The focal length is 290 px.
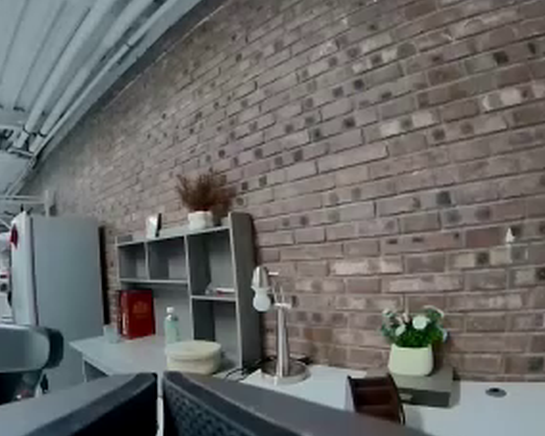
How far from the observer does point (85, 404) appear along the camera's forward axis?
0.062 metres

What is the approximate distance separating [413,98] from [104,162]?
196.9 centimetres

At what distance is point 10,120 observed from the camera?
2161mm

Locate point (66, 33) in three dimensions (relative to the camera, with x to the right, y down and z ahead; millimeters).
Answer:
(-1418, -1462, 1615)

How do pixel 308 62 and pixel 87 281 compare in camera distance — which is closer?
pixel 308 62

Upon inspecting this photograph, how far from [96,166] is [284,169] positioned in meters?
1.670

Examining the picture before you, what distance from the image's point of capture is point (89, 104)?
6.946 feet

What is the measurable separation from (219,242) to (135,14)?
1.344 meters

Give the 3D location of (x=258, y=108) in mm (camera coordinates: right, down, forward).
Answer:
(-44, -458, 1218)

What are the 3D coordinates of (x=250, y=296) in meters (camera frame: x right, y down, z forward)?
(-0.077, 0.309, 1.142)

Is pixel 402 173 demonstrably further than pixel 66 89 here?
No

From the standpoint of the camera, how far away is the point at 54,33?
1.567 meters

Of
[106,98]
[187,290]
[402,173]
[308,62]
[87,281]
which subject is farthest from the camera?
[106,98]

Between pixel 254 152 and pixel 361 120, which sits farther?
pixel 254 152

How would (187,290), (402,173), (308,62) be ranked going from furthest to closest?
(187,290) > (308,62) > (402,173)

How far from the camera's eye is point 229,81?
1.297m

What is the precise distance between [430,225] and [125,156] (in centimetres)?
173.7

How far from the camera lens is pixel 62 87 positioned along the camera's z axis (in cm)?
181.9

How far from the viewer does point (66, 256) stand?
1582mm

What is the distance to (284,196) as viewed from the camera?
1.149 metres

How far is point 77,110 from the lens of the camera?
2.213 metres

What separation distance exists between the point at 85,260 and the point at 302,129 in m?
1.624

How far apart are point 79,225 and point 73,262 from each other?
272 millimetres
